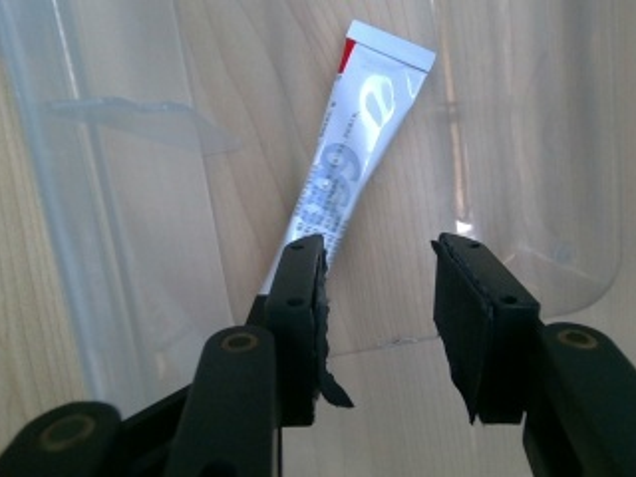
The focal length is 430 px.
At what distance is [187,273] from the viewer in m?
0.179

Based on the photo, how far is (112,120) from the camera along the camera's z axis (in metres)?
0.169

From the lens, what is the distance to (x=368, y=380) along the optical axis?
0.189 meters

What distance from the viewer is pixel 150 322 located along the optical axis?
0.181m

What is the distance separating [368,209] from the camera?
178 mm

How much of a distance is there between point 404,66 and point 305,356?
12.6cm

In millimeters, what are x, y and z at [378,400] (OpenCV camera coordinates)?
(27, 72, 191)

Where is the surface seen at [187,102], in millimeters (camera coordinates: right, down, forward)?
(-50, -52, 169)

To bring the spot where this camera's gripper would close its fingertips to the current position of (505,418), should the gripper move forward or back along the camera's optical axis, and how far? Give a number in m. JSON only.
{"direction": "back", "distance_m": 0.037}

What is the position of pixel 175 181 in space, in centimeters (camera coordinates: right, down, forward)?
(-5.6, -2.2, 17.4)

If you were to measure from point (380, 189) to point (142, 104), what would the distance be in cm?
9.8

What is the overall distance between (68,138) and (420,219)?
0.141 metres

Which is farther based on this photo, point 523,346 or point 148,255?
point 148,255

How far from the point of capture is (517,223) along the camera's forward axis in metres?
0.182

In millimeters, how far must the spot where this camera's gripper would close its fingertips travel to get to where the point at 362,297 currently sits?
74

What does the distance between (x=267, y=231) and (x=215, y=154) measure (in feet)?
0.120

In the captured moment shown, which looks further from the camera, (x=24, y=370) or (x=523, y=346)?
(x=24, y=370)

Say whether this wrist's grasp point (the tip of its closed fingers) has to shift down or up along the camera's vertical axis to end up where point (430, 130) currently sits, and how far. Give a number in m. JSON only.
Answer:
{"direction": "up", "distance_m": 0.051}

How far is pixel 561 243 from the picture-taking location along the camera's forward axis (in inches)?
7.24

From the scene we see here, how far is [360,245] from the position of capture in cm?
18.0

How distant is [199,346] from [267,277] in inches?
1.63

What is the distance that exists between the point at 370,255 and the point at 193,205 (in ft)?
0.244

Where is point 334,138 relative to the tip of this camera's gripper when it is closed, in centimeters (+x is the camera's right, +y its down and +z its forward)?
(-1.0, -4.3, 4.7)

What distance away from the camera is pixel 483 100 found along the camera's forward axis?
173mm
